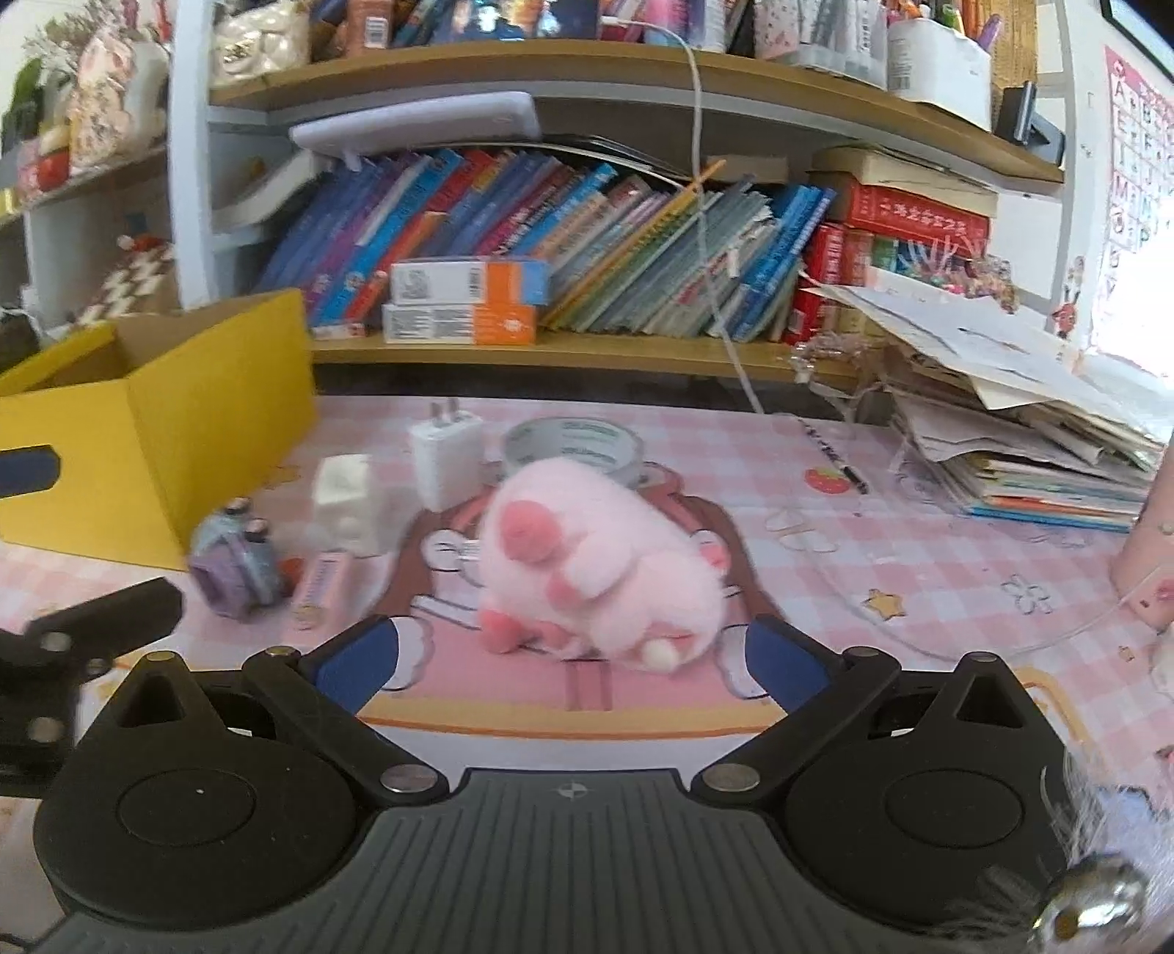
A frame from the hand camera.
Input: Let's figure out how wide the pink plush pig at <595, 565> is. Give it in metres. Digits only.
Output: 0.103
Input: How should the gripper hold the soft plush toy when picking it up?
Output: Gently, around its body
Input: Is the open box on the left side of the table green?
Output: No, the open box on the left is yellow.
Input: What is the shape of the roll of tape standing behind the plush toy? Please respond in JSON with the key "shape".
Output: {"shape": "ring"}
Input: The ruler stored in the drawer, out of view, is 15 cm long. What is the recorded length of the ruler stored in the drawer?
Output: 15 cm
